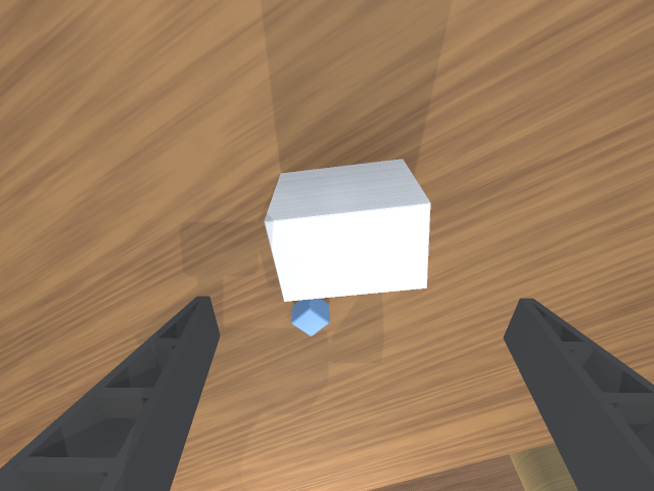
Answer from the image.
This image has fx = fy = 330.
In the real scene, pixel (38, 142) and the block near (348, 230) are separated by 6.7 inches, point to point.
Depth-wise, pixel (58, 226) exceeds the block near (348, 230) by 2.5 inches.
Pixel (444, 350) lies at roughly 10.0 inches from the camera.
